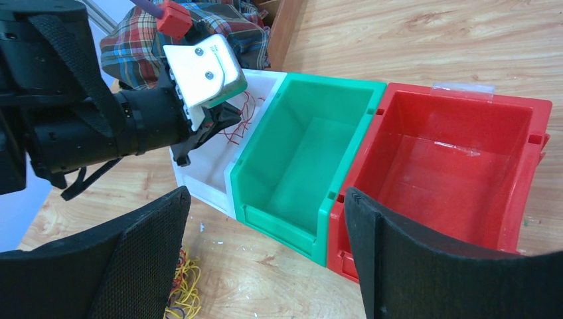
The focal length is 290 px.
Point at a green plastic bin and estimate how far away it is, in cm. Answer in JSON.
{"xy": [294, 163], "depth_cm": 37.2}
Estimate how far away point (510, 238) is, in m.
0.181
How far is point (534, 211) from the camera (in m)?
0.242
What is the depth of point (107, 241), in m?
0.079
